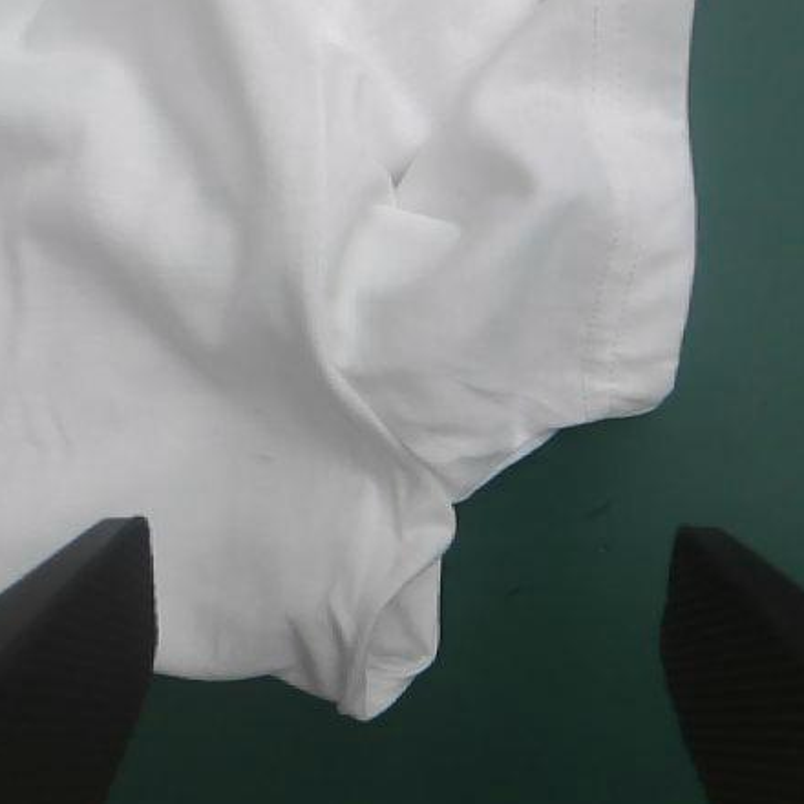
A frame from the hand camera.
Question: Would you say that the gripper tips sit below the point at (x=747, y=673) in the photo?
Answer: No.

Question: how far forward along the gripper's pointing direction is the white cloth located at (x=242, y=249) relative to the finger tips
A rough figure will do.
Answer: The white cloth: 5 inches.

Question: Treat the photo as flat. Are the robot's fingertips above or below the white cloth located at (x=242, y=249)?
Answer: The robot's fingertips appear below the white cloth located at (x=242, y=249) in the photo.

